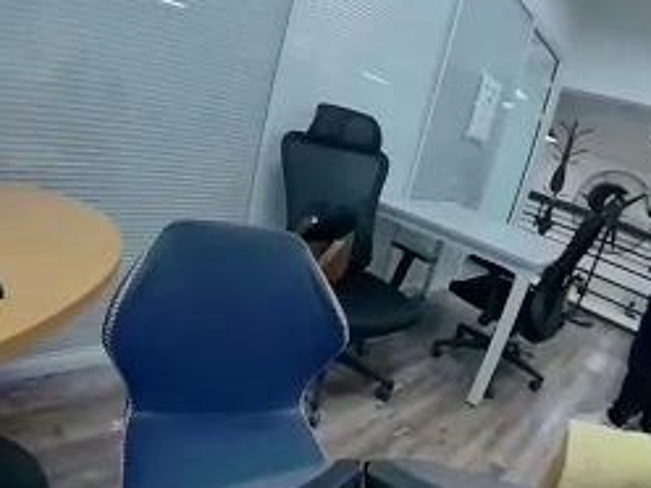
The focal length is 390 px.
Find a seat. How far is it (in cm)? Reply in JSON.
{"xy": [227, 321], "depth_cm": 71.3}
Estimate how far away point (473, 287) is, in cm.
191.7
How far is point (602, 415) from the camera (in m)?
1.817
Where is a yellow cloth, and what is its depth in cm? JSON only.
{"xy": [610, 465], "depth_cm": 15.1}
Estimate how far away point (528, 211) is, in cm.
379.9
